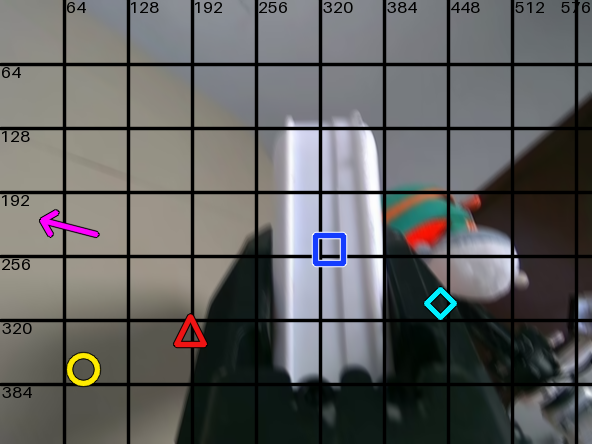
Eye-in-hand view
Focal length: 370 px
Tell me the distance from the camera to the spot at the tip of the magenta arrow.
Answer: 28 cm
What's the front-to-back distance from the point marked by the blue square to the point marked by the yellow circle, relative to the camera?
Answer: 13 cm
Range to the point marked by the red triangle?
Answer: 32 cm
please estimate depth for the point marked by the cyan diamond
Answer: 8 cm
